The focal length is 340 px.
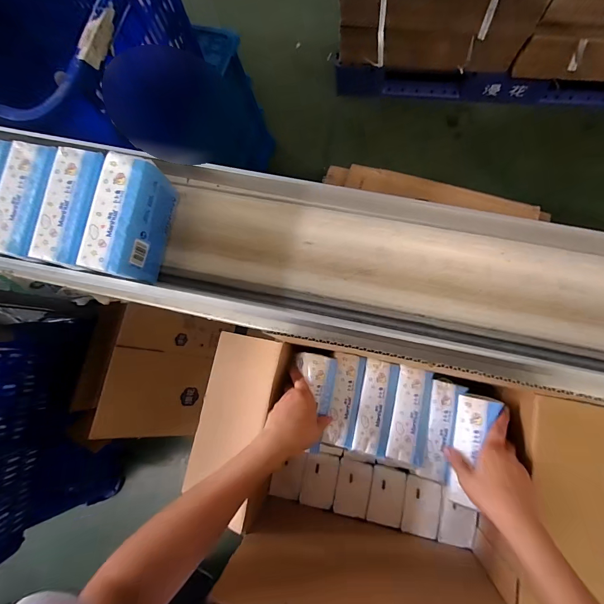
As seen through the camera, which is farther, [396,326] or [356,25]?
[356,25]

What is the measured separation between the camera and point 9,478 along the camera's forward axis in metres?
0.833

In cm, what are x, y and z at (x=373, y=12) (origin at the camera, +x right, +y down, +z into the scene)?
(21.3, -86.2, 100.1)

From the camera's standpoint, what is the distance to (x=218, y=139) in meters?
0.992

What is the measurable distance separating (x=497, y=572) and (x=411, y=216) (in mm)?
484

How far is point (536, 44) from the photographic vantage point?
3.439 feet

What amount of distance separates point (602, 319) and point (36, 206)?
694 mm

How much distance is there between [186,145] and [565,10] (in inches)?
43.90

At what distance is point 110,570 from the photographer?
288 millimetres

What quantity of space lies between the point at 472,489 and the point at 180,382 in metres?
0.857

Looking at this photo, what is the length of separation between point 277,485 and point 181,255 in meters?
0.413

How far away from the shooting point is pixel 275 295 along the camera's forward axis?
1.488ft

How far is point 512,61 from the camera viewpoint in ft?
3.666

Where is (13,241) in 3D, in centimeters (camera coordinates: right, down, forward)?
(-33.3, -6.9, 38.8)

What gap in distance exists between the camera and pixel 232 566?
0.367 metres

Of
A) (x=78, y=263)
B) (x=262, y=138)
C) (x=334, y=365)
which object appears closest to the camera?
(x=78, y=263)

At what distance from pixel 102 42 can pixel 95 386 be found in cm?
92.3

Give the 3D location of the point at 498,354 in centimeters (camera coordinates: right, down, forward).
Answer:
(24.4, 6.5, 41.9)

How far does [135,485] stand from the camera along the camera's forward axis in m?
1.304

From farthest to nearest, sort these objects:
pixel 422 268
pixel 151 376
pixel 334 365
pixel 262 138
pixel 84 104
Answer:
1. pixel 262 138
2. pixel 151 376
3. pixel 84 104
4. pixel 334 365
5. pixel 422 268

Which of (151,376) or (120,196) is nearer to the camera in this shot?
(120,196)

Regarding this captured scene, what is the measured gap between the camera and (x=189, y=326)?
1.028m

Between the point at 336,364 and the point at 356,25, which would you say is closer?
the point at 336,364
